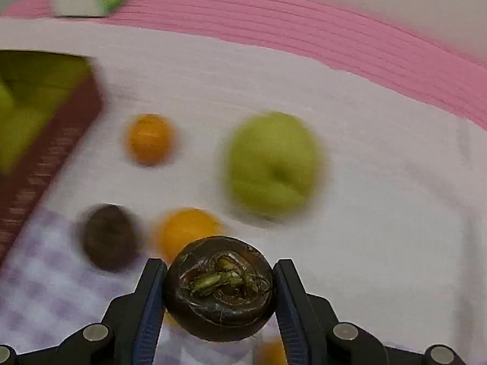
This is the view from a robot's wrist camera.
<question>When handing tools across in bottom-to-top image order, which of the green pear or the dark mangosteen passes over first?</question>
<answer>the dark mangosteen</answer>
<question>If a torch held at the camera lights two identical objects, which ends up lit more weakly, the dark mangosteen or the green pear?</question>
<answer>the green pear</answer>
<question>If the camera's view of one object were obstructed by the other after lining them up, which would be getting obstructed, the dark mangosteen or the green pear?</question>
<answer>the green pear</answer>
